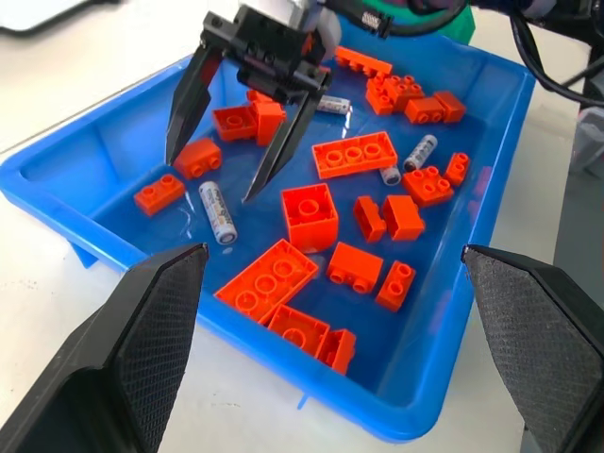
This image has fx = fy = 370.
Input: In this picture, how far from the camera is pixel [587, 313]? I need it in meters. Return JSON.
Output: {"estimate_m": 0.064}
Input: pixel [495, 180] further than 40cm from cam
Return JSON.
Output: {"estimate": false}
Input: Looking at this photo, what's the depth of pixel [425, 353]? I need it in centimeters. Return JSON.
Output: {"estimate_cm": 15.8}
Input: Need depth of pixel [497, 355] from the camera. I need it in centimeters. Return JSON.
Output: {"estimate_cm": 8.6}
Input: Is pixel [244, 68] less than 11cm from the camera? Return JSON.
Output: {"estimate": false}
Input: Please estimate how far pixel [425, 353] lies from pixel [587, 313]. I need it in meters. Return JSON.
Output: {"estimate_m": 0.102}
